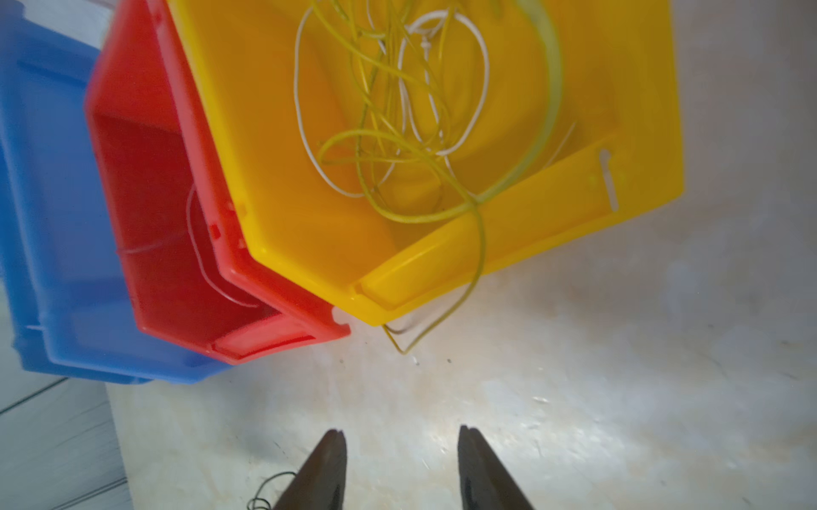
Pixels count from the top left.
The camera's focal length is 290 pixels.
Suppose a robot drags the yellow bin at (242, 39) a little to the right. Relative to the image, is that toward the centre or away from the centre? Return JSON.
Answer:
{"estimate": "toward the centre"}
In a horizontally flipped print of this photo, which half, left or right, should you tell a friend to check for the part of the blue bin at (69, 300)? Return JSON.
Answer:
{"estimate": "right"}
